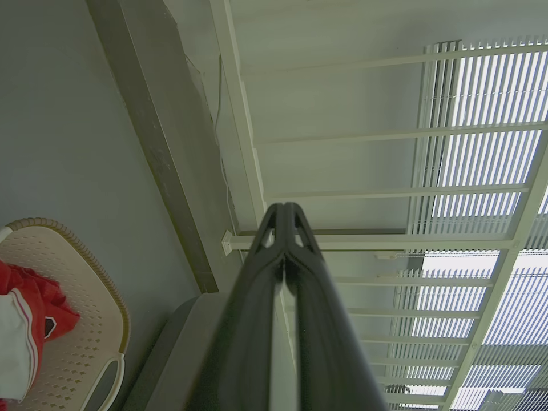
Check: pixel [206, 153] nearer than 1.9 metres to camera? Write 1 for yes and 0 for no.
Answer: 1
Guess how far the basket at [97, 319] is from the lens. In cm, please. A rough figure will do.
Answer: 46 centimetres
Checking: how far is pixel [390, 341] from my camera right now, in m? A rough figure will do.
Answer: 1.22 metres
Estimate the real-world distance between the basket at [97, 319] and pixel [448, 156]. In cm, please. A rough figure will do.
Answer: 93 centimetres
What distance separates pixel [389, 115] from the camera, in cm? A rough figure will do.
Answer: 87 centimetres
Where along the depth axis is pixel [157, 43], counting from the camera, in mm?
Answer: 662 millimetres
